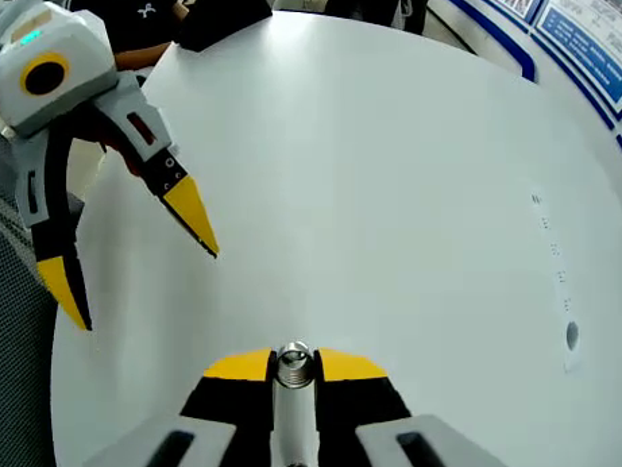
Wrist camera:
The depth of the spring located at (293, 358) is 0.11 m.
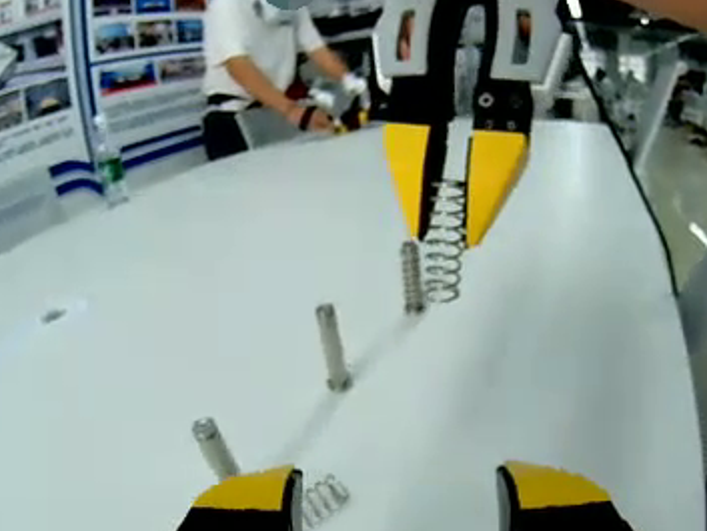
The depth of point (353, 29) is 2.21 m.
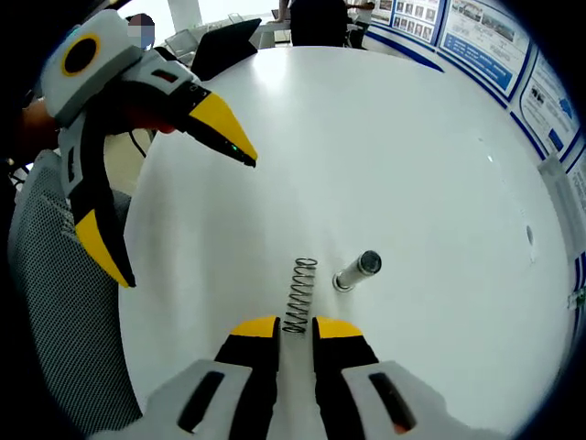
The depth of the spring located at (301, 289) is 0.13 m.
